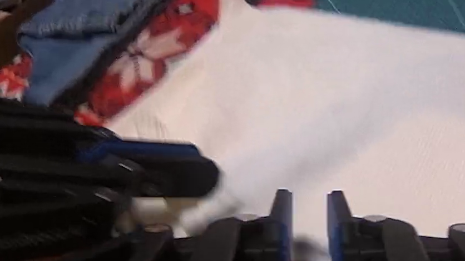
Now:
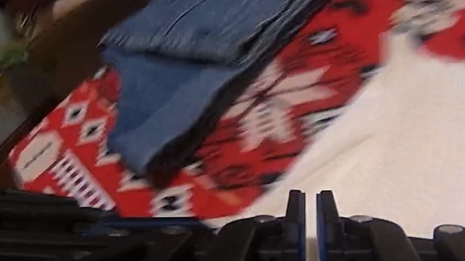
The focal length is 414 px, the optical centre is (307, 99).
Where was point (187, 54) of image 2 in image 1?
[81, 30]
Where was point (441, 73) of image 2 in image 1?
[261, 15]
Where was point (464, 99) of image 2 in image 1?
[274, 30]
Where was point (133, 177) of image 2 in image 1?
hidden
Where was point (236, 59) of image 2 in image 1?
[114, 27]
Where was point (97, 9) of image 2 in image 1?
[14, 24]
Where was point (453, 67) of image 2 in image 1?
[271, 11]
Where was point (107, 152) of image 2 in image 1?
hidden
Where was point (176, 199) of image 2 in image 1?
hidden
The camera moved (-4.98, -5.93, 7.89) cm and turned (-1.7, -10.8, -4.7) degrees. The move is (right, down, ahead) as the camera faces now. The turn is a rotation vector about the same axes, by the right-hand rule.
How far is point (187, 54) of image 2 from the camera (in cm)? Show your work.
Match in image 1: (81, 30)
Lens distortion: too large to triangulate
Estimated depth ≈ 31.3 cm
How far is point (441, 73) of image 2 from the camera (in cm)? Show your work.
Match in image 1: (261, 15)
Lens distortion: too large to triangulate
Estimated depth ≈ 23.6 cm
